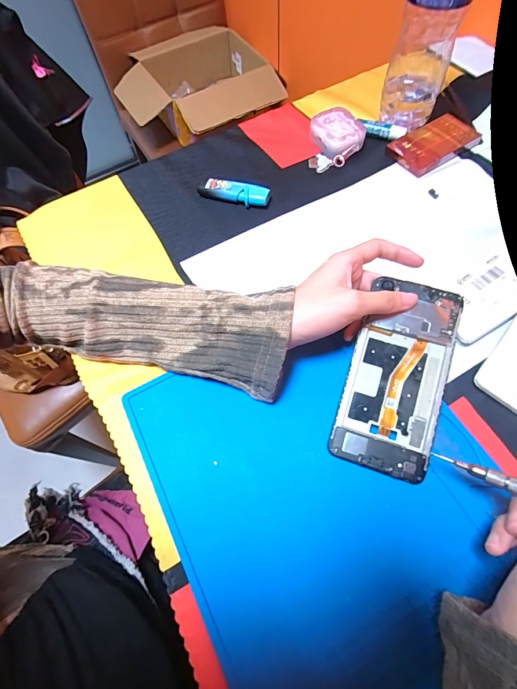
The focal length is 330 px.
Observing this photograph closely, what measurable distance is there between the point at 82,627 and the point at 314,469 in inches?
9.88

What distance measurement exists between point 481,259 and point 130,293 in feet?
1.062

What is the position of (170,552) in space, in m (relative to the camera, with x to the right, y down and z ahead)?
(-0.062, 0.146, 0.235)

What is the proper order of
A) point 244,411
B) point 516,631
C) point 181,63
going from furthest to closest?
point 181,63
point 244,411
point 516,631

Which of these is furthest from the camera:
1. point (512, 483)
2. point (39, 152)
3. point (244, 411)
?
point (39, 152)

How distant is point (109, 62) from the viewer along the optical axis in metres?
0.978

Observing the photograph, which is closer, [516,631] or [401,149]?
[516,631]

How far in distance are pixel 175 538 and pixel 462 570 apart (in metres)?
0.192

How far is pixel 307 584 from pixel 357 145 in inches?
17.50

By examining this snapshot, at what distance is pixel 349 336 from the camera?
279 mm

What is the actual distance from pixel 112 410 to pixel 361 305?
0.218 meters

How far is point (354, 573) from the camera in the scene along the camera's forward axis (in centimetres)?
22.4

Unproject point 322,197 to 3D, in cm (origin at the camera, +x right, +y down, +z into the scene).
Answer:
(7.3, -16.7, 38.1)

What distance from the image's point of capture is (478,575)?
0.216m

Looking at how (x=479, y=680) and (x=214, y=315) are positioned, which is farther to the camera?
(x=214, y=315)

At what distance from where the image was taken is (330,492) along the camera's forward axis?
9.64 inches

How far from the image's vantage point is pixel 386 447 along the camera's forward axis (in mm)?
247

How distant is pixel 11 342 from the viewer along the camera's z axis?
292 mm

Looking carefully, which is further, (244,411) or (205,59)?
(205,59)

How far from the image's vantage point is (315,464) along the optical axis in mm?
253

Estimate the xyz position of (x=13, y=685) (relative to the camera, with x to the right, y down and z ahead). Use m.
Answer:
(-0.184, 0.256, 0.251)

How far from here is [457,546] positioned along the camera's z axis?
0.225 meters

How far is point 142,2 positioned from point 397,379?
123.5 cm
